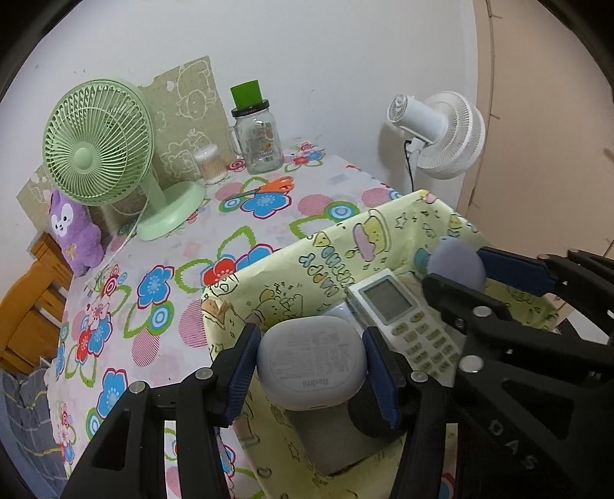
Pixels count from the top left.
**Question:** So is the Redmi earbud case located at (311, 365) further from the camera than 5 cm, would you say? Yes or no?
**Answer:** Yes.

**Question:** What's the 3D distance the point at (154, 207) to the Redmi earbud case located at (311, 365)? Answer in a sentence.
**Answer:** The distance from the point at (154, 207) to the Redmi earbud case located at (311, 365) is 44.9 cm.

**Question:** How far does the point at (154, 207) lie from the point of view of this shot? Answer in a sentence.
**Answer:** The z-distance from the camera to the point at (154, 207) is 38.1 cm.

